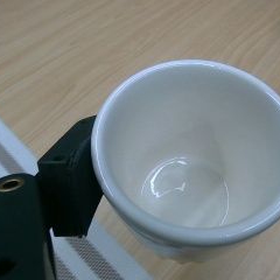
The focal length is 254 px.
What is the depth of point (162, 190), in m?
0.125
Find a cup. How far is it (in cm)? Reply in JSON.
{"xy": [198, 158], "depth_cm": 13.3}
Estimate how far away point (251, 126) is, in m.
0.104
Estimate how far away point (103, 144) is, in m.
0.084
